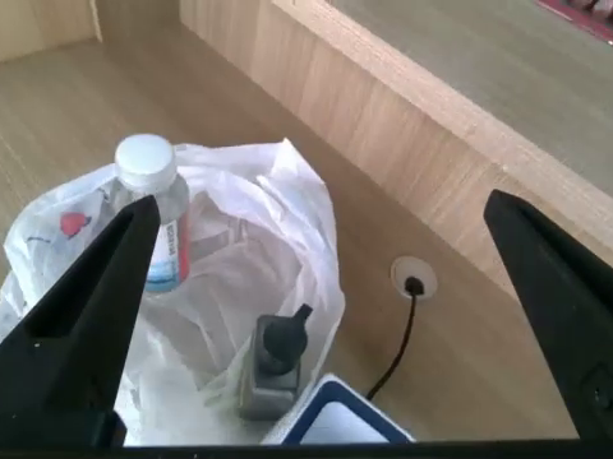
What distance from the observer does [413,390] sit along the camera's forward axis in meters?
0.39

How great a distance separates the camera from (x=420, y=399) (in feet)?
1.26

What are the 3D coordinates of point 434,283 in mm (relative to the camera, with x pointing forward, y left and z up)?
(456, -137, -58)

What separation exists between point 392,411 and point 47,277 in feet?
1.03

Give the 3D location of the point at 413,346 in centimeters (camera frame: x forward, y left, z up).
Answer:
(41.2, -10.3, -11.5)

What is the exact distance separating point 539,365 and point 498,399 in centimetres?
6.3

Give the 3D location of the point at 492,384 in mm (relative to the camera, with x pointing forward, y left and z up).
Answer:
(401, -175, -147)

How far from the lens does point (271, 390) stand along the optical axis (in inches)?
10.13

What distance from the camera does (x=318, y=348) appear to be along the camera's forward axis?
0.964 ft

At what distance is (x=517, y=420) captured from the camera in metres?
0.39

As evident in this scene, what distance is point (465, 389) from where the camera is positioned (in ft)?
1.29

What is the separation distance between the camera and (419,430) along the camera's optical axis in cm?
37.4

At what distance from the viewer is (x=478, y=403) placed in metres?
0.39

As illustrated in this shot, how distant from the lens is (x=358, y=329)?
0.42 meters
